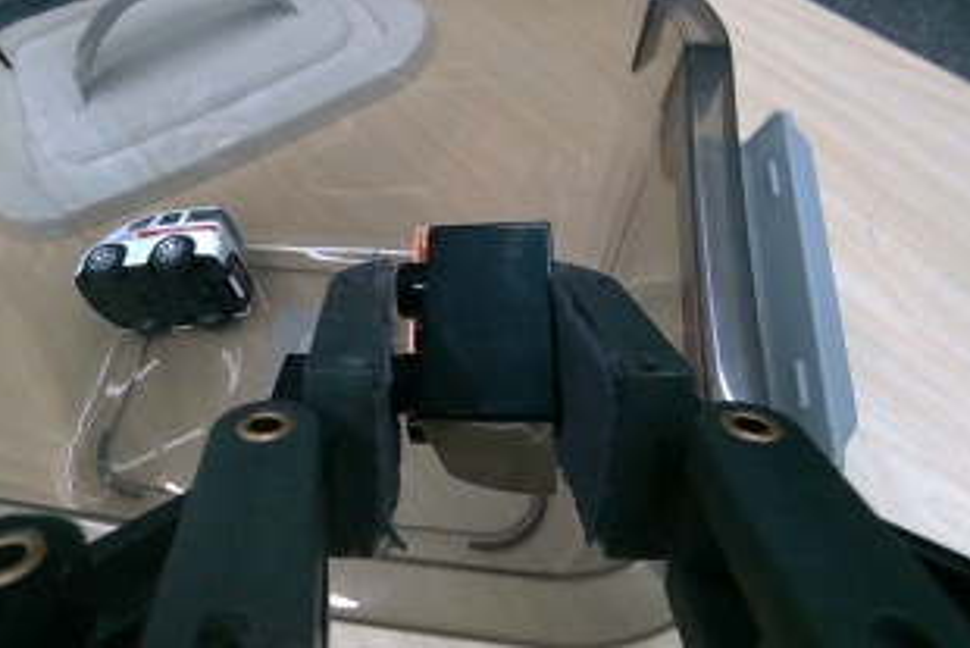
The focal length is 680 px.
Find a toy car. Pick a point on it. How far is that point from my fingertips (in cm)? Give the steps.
Where the fingertips would meet: pixel (462, 311), depth ≈ 11.2 cm
Toy car: pixel (164, 280), depth ≈ 25.6 cm
Forward = object depth − fingertip depth = 25.6 − 11.2 = 14.4 cm
Right of the fingertips ≈ -10.1 cm
Down from the fingertips ≈ -0.3 cm
Distance = √(forward² + right² + down²) = √(14.4² + (-10.1)² + (-0.3)²) = 17.6 cm
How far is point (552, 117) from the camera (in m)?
0.324
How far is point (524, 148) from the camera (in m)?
0.316
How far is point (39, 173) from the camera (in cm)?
33.8
